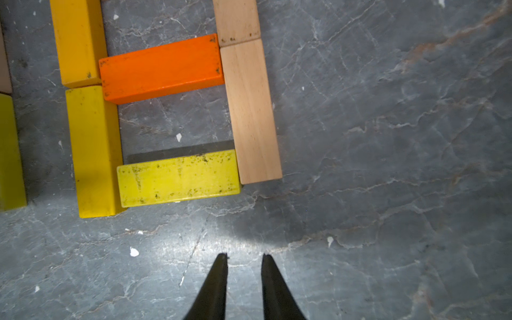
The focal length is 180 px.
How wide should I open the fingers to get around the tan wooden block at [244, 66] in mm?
29
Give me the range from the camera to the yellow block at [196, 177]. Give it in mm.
130
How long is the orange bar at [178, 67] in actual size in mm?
90
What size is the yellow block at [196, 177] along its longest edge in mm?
90
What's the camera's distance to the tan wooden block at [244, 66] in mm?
123
